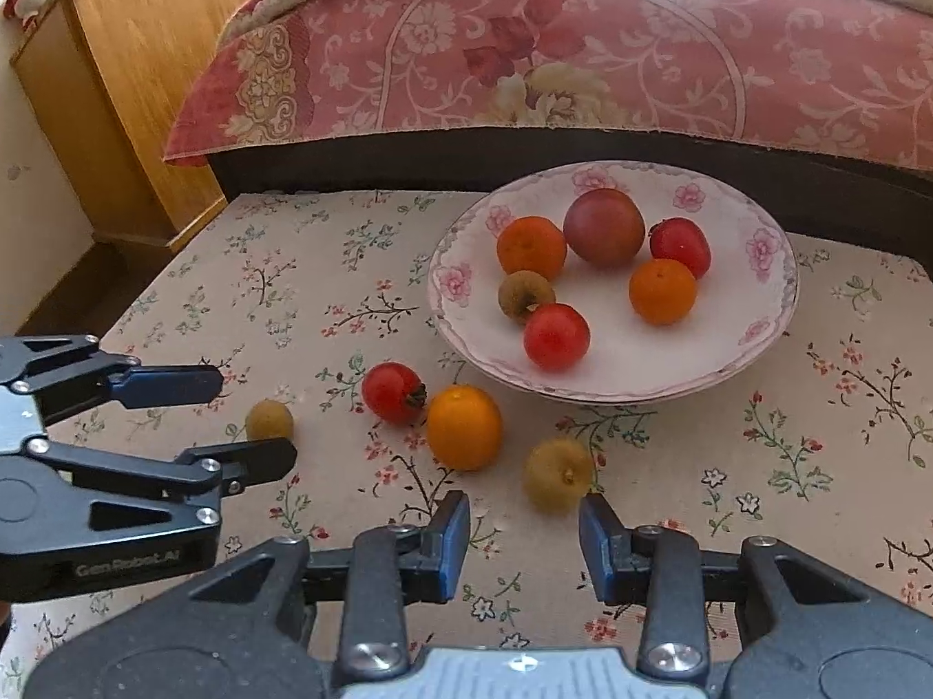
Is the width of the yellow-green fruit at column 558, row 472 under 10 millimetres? no
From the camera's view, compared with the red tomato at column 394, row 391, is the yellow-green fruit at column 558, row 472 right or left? right
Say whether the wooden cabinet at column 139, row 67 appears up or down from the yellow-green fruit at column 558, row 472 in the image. up
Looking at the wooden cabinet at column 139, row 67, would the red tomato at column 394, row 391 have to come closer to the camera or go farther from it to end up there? farther
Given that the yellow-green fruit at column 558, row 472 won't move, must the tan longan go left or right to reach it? right
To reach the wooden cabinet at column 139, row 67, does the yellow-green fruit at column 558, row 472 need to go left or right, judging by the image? left
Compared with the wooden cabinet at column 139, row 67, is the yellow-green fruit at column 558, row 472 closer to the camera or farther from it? closer
